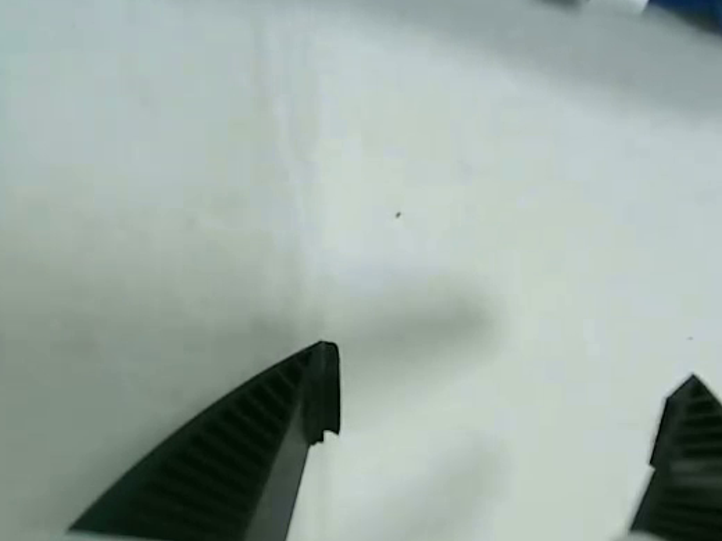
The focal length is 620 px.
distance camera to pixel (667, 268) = 15.4 cm
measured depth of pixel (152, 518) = 8.4 cm
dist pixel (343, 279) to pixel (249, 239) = 2.1 cm
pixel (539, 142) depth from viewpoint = 14.4 cm
